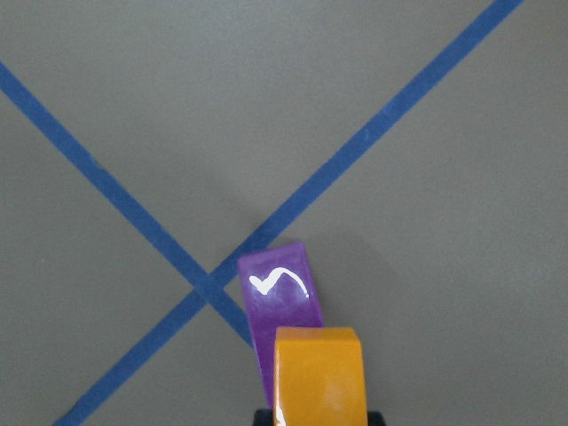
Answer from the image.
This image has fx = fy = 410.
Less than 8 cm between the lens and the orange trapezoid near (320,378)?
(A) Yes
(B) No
B
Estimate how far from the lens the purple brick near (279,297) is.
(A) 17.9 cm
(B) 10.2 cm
A
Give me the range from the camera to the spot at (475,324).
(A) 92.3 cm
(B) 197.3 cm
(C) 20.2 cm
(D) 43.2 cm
C
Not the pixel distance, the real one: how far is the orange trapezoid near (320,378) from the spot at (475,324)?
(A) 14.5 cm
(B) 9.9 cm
B
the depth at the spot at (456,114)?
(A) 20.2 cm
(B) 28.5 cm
A
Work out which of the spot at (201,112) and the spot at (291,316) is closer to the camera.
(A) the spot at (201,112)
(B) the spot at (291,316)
B
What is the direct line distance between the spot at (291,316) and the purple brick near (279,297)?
1.0 cm.
